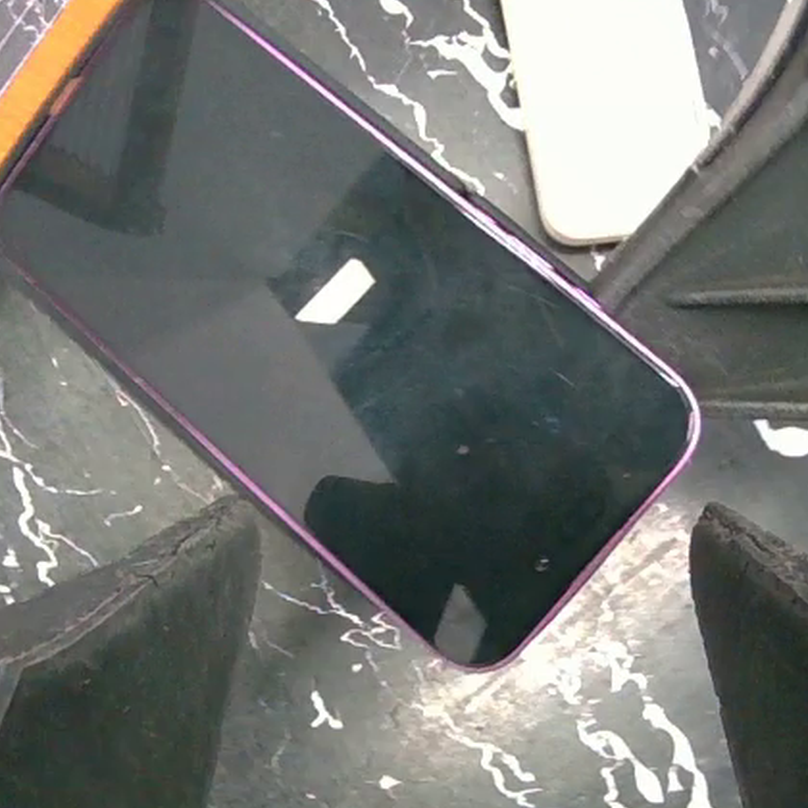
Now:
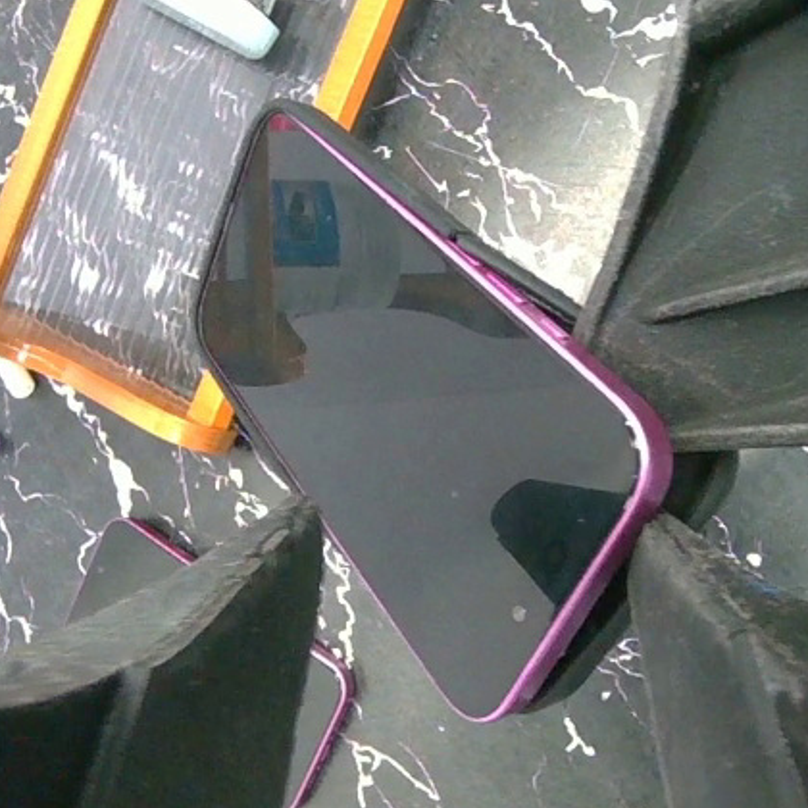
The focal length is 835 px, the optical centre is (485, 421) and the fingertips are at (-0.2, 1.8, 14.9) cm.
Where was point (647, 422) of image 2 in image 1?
[693, 392]
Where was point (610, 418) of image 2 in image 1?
[648, 387]
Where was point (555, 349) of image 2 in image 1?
[608, 321]
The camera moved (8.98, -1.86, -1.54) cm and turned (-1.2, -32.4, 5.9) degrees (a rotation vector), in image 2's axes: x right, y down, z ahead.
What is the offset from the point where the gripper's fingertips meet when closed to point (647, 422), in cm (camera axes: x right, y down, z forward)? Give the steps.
In image 1: (693, 392)
Lens distortion: small
Without the rotation = (693, 392) rotated by (1.2, 32.4, -5.9) degrees = (1353, 297)
Disparity in x = 1353 − 647 = 706 px
Pixels from centre = 1353 − 485 = 868 px
Depth = (focal length × move right − pixels from centre × move ahead) / disparity = (835 × 8.98 − 868 × (-1.54)) / 706 = (7498.3 − (-1336.72)) / 706 = 8835.02 / 706 = 12.5 cm
Right of the camera = (x − centre x) × depth / focal length = (647 − 485) × 12.5 / 835 = 2.4 cm
Down from the camera = (y − centre y) × depth / focal length = (422 − 421) × 12.5 / 835 = 0.0 cm
Offset = (right, down, depth) − fingertips = (2.4, 0.0, 12.5) − (-0.2, 1.8, 14.9) = (2.6, -1.8, -2.4) cm
Is that point where the fingertips would close? no
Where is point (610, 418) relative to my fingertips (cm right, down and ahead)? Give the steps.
In image 1: (648, 387)
Lens distortion: small
Without the rotation = (648, 387) rotated by (1.2, 32.4, -5.9) degrees = (1267, 301)
Disparity in x = 1267 − 610 = 657 px
Pixels from centre = 1267 − 485 = 782 px
Depth = (focal length × move right − pixels from centre × move ahead) / disparity = (835 × 8.98 − 782 × (-1.54)) / 657 = (7498.3 − (-1204.28)) / 657 = 8702.58 / 657 = 13.2 cm
Right of the camera = (x − centre x) × depth / focal length = (610 − 485) × 13.2 / 835 = 2.0 cm
Down from the camera = (y − centre y) × depth / focal length = (418 − 421) × 13.2 / 835 = 0.0 cm
Offset = (right, down, depth) − fingertips = (2.0, 0.0, 13.2) − (-0.2, 1.8, 14.9) = (2.2, -1.8, -1.7) cm
Is that point where the fingertips would close? no
